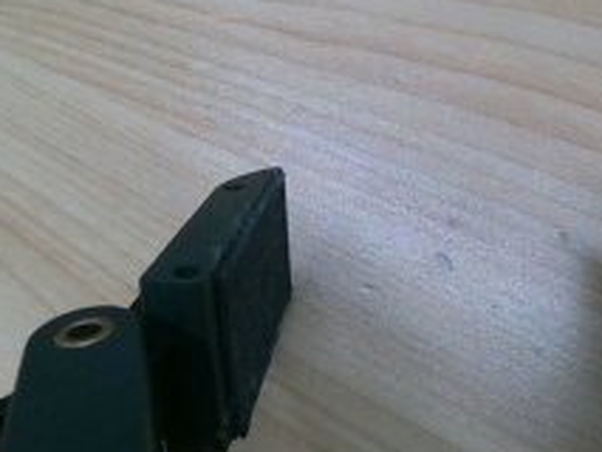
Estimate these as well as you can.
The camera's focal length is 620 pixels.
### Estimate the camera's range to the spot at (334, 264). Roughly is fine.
11 cm

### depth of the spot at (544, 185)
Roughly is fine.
11 cm

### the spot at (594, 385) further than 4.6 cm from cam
yes

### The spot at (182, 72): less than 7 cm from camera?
no

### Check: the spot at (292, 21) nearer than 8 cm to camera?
no

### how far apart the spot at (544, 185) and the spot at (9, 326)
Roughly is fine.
10 cm

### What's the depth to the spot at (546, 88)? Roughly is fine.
12 cm

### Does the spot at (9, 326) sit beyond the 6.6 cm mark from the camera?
yes

